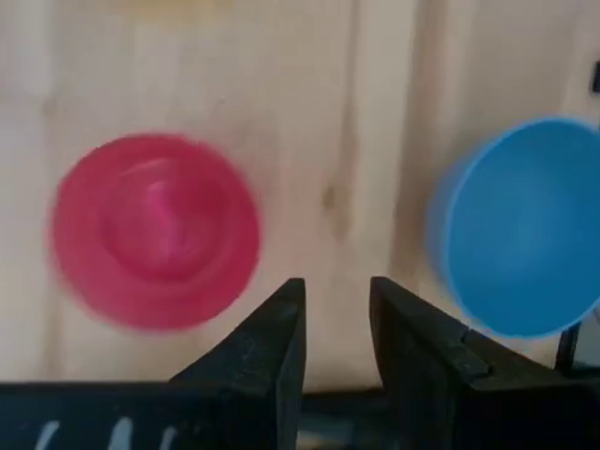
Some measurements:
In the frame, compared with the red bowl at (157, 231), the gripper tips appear lower.
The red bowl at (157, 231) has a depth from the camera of 279 millimeters.
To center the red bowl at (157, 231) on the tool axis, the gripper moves 110 millimeters to the left and 44 millimeters down.
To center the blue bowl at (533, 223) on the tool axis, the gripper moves 188 millimeters to the right and 61 millimeters down.
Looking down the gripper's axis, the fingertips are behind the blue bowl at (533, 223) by 234 millimeters.
